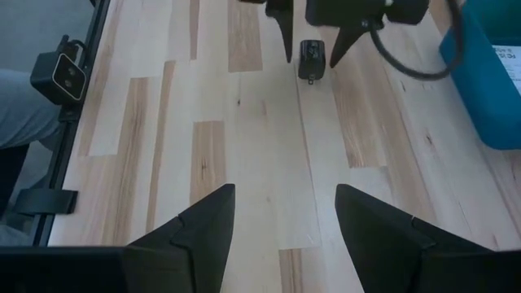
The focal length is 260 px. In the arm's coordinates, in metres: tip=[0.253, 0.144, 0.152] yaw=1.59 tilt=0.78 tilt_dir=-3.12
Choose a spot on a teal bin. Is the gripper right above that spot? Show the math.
Teal bin: pixel (489, 93)
Spot straight below the gripper: (272, 237)
Offset right in the picture ≈ 0.242 m
Offset up in the picture ≈ 0.147 m
Picture right, in the arm's axes = (cos(yaw), sin(yaw)) = (cos(1.59), sin(1.59)) = (-0.019, 1.000)
Picture up, in the arm's axes = (-sin(yaw), cos(yaw)) = (-1.000, -0.019)
Move = offset right × picture right + offset up × picture up = 0.242 × (-0.019, 1.000) + 0.147 × (-1.000, -0.019) = (-0.152, 0.239) m
New position = tip + move = (0.253, 0.144) + (-0.152, 0.239) = (0.101, 0.383) m
Length of the move = √((-0.152)² + 0.239²) = 0.283 m
Lined up (within 0.02 m)? 0.283 ≥ 0.02, so no
